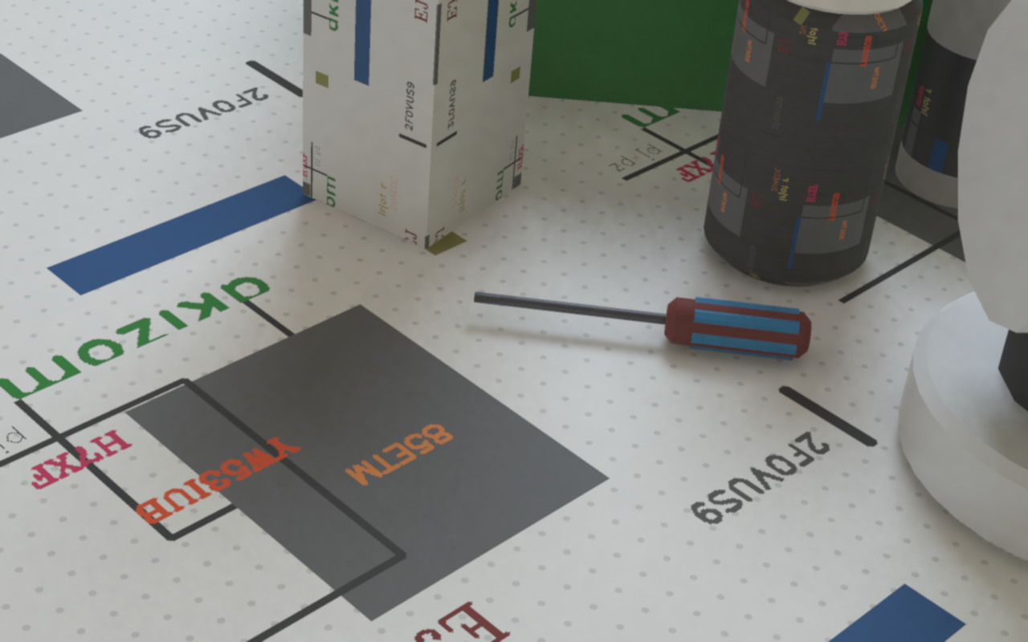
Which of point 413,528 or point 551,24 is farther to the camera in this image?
point 551,24

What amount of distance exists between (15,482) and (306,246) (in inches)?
6.82

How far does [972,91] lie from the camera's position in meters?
0.602

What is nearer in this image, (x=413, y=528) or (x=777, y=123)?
(x=413, y=528)

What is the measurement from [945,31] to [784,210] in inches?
4.74

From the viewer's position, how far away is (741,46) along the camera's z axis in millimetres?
676

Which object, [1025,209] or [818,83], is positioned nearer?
[1025,209]

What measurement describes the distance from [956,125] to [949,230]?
45 millimetres

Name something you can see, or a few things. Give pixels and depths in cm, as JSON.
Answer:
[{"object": "screwdriver", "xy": [699, 323], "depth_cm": 66.6}]

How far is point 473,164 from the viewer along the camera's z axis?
72.6 cm

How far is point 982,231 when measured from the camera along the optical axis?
23.22 inches

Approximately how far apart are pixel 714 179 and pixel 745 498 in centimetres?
16.1

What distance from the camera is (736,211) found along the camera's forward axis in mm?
705

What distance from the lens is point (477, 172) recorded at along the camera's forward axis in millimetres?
731

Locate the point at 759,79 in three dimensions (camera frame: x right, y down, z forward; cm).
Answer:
(9.2, -9.1, 67.1)

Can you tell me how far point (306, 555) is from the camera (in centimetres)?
57.0

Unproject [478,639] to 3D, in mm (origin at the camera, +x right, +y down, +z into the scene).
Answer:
(-11, 98, 545)

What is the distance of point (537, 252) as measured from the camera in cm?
72.5
